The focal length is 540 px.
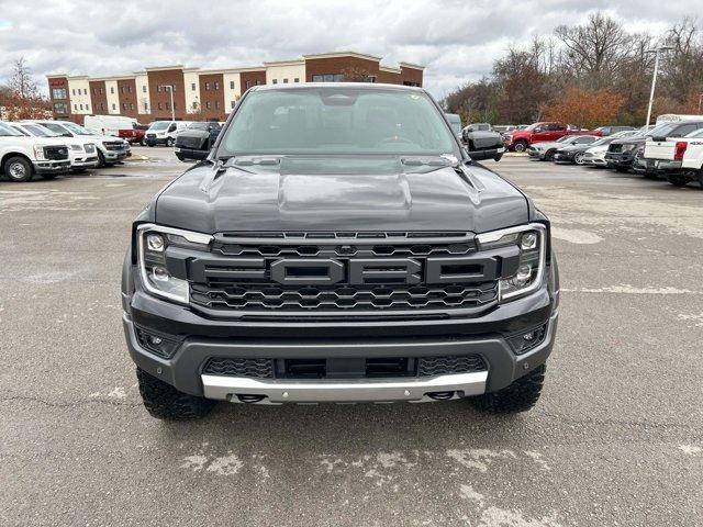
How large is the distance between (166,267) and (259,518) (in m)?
1.15

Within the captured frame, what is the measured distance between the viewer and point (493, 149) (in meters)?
4.13

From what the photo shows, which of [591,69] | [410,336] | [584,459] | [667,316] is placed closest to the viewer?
[410,336]

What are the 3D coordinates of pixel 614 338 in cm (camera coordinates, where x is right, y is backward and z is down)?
(206, -421, 59)

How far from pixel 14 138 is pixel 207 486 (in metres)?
15.4

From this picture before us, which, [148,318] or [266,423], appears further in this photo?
[266,423]

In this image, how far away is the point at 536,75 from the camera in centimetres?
5912

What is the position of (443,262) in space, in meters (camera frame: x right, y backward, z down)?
(0.38, -2.23, 0.00)

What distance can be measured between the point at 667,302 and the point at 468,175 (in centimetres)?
328

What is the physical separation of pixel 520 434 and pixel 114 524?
2.02 m

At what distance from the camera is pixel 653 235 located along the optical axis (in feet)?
27.1

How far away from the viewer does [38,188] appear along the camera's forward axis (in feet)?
45.3

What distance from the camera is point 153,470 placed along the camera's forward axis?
260 cm

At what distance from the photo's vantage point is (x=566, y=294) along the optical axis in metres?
5.32

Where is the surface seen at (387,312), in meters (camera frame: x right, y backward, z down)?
(0.15, -2.26, 0.21)

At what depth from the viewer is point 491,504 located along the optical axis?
7.82 feet

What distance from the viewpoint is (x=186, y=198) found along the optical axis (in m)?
2.45

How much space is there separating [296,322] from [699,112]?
50.4m

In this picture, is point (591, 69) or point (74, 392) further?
point (591, 69)

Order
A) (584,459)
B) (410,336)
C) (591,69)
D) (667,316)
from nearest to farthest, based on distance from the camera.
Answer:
(410,336) < (584,459) < (667,316) < (591,69)

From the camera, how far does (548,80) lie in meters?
61.3

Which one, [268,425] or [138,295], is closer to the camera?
[138,295]

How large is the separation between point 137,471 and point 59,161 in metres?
14.8
